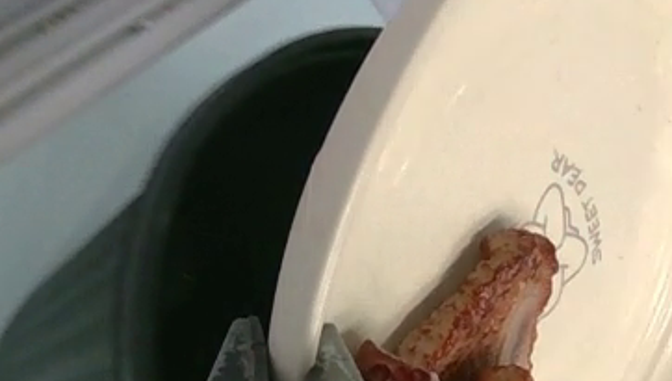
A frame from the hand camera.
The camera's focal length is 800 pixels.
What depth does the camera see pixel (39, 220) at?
479 mm

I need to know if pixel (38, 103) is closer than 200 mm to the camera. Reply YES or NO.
NO

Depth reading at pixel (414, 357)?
155 mm

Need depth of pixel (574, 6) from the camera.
169 mm

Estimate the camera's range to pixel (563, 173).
191 mm

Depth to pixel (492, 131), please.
166 mm

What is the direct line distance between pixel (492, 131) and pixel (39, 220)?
380 mm

